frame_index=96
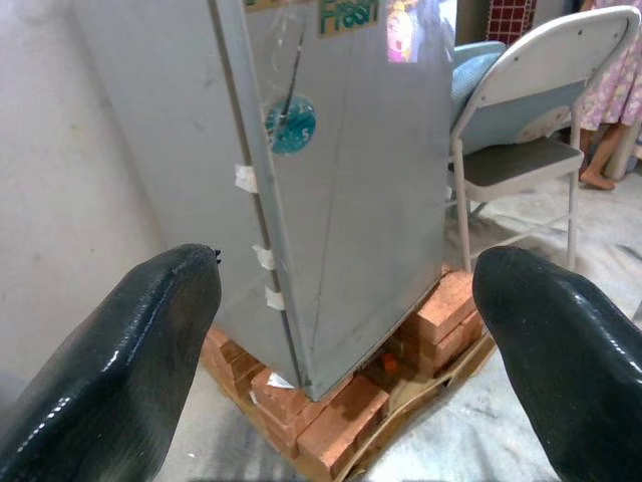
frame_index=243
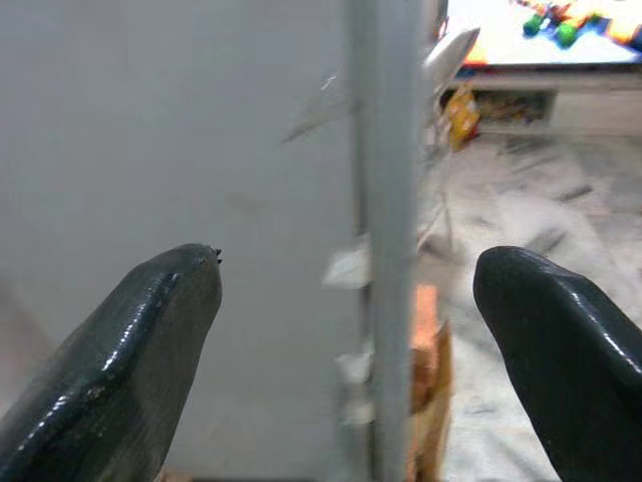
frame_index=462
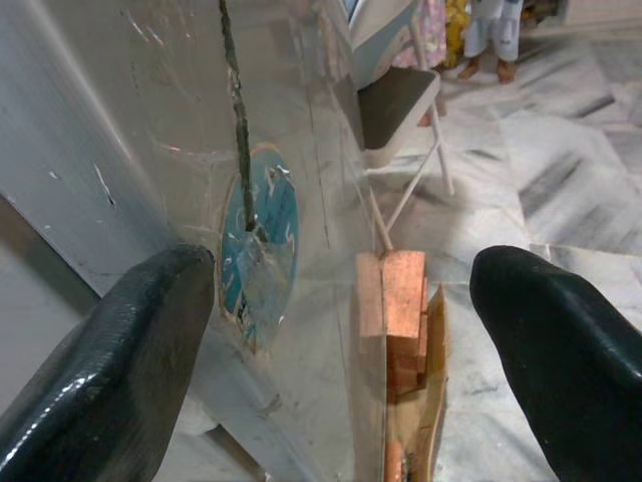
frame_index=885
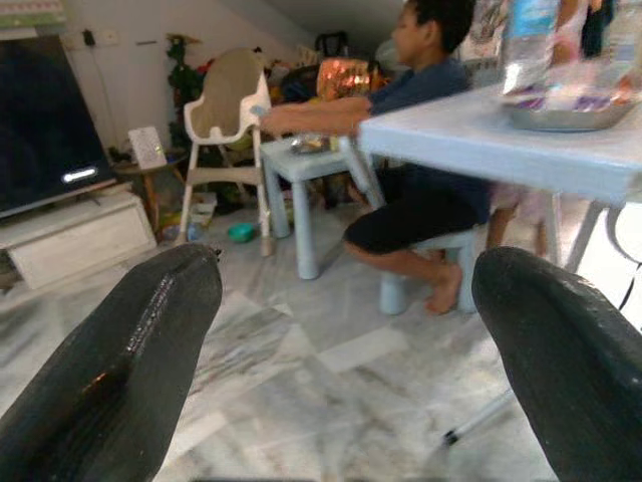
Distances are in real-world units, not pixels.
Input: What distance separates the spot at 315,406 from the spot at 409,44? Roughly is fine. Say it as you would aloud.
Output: one hundred centimetres
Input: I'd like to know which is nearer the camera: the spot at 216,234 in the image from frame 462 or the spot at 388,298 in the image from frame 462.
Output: the spot at 216,234 in the image from frame 462
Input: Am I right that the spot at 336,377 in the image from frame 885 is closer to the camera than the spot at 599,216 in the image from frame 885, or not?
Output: no
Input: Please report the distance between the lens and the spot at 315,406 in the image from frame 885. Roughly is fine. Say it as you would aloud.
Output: one hundred ten centimetres
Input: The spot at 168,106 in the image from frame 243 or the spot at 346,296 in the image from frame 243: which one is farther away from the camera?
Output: the spot at 346,296 in the image from frame 243
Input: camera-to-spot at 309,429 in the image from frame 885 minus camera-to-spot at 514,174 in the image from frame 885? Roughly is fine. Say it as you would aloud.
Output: fifty-seven centimetres
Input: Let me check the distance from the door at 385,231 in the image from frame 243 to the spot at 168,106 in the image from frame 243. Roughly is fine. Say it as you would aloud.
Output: eighteen centimetres
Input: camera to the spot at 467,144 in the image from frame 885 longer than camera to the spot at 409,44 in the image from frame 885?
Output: no
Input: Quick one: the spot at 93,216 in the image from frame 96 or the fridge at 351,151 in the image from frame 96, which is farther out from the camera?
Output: the spot at 93,216 in the image from frame 96
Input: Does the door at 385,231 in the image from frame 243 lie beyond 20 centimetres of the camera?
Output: yes
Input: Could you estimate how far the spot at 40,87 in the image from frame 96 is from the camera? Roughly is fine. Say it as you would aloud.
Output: seventy centimetres
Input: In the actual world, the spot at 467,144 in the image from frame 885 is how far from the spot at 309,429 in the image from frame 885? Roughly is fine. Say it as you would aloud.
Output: eighty-three centimetres
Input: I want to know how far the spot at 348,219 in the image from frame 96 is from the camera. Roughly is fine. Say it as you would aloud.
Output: sixty-two centimetres
